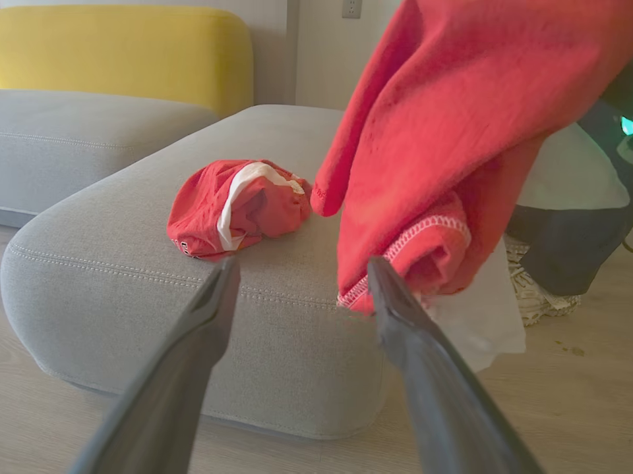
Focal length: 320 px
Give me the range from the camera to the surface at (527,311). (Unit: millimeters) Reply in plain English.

In this image, the depth of the surface at (527,311) is roughly 800 millimeters.

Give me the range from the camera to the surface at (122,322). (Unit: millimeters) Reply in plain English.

In this image, the depth of the surface at (122,322) is roughly 397 millimeters.

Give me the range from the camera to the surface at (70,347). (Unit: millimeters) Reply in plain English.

In this image, the depth of the surface at (70,347) is roughly 431 millimeters.

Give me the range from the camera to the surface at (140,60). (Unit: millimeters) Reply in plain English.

In this image, the depth of the surface at (140,60) is roughly 1090 millimeters.

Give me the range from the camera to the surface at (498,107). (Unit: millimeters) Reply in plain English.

In this image, the depth of the surface at (498,107) is roughly 126 millimeters.

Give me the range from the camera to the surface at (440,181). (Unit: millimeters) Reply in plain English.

In this image, the depth of the surface at (440,181) is roughly 137 millimeters.

